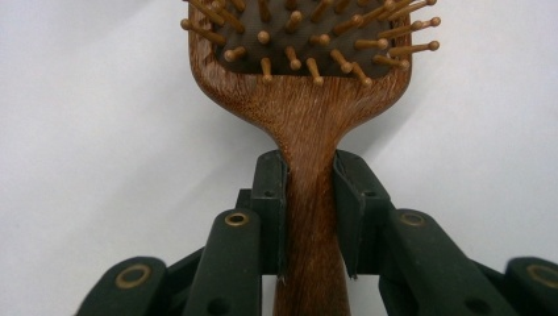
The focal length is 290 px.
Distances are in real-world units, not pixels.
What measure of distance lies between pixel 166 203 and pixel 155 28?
0.101 m

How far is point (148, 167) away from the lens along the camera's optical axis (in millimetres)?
135

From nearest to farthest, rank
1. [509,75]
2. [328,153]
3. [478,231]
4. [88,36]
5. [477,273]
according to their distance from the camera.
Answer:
[477,273] → [328,153] → [478,231] → [509,75] → [88,36]

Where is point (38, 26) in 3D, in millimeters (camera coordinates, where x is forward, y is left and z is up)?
(168, 142, 78)

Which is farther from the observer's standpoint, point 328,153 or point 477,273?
point 328,153

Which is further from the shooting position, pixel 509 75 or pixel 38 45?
pixel 38 45

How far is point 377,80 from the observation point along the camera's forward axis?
0.299 feet

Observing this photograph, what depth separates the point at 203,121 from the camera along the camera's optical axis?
14.0 cm

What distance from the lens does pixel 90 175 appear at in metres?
0.136

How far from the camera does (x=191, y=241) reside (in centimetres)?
12.3

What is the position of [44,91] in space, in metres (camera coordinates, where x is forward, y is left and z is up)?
(0.153, 0.127, 0.036)

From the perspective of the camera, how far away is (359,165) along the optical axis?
0.289ft

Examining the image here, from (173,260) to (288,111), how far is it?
82mm

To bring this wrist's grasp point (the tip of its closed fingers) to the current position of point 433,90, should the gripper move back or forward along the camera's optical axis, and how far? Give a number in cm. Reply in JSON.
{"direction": "forward", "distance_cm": 2.3}

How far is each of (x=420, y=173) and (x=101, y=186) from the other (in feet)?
0.479

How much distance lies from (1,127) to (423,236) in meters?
0.199

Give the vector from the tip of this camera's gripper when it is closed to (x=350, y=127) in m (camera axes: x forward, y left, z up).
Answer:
(-0.022, -0.013, 0.017)

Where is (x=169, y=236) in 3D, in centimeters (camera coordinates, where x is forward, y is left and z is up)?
(12.4, 4.8, -3.4)

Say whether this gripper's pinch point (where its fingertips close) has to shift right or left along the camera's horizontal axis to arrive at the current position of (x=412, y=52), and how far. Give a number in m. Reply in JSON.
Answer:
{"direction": "right", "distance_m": 0.032}

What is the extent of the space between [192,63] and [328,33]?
0.044m

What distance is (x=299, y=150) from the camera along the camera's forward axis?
0.289 feet

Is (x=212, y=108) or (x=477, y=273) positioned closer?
(x=477, y=273)

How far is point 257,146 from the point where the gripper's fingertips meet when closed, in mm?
31

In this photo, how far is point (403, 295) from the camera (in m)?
0.063

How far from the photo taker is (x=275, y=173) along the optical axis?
0.084 m

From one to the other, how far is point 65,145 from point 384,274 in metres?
0.155

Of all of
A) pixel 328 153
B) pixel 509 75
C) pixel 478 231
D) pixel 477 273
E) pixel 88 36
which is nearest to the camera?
pixel 477 273
